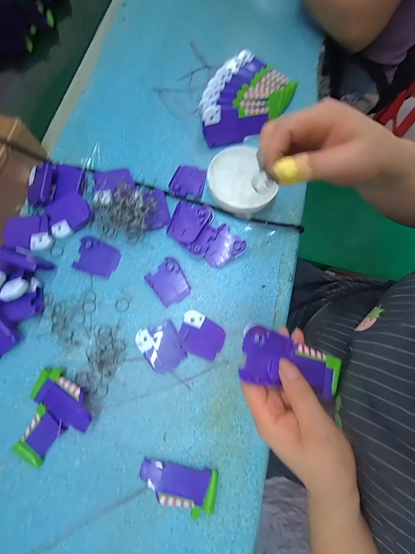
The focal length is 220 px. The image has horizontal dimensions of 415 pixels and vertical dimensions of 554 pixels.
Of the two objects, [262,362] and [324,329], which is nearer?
[262,362]

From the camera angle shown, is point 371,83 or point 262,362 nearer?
point 262,362

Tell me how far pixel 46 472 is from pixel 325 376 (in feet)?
1.108

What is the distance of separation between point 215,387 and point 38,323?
0.814 feet

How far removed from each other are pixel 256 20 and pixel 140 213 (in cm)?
58.0

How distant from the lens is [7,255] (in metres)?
0.272

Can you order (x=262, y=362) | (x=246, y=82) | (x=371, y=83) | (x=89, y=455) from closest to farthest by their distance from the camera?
1. (x=262, y=362)
2. (x=89, y=455)
3. (x=246, y=82)
4. (x=371, y=83)

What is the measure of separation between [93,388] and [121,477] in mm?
106

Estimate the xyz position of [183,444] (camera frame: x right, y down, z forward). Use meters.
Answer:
(-0.029, 0.205, 0.271)

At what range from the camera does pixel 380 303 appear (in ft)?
0.870

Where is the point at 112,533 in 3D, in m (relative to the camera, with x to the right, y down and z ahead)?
(-0.106, 0.287, 0.247)

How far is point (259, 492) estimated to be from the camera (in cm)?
26.1

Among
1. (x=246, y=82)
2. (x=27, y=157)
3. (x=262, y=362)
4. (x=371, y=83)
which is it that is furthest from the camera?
(x=371, y=83)

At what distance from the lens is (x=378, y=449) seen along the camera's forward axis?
0.187 metres

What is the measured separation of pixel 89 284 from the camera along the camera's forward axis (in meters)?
0.313

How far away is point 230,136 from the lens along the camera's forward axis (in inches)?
14.27

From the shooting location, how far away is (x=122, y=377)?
286 mm

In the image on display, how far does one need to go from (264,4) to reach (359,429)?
78.2cm

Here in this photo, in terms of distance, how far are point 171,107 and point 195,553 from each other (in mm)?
623

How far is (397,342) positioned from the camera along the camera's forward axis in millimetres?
206

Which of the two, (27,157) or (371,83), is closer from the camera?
(27,157)

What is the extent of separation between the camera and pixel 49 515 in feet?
0.828

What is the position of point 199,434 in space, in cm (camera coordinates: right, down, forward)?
(-1.0, 19.4, 27.4)
